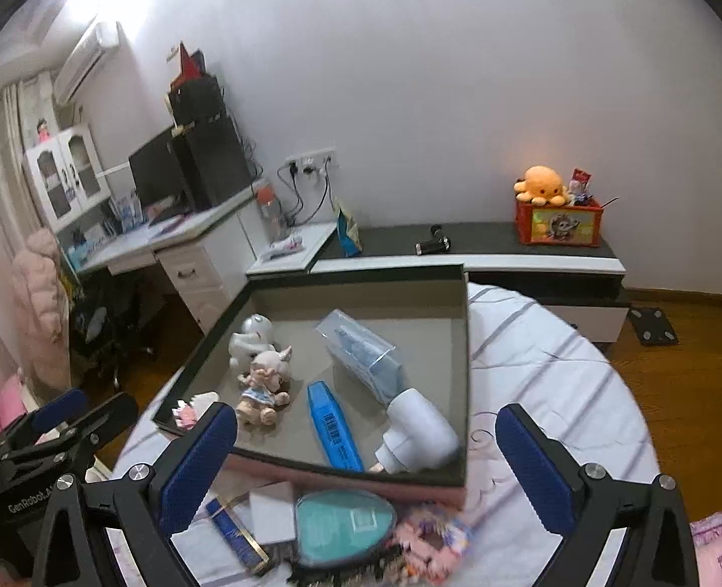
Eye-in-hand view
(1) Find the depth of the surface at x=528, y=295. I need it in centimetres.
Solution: Around 95.6cm.
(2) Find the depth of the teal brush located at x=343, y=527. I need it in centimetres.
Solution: Around 16.0cm.
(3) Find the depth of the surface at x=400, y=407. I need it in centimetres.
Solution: Around 20.0cm.
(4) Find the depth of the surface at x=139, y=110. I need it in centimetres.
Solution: Around 127.5cm.
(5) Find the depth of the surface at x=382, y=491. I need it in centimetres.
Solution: Around 17.1cm.
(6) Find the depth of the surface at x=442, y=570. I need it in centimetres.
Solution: Around 12.9cm.
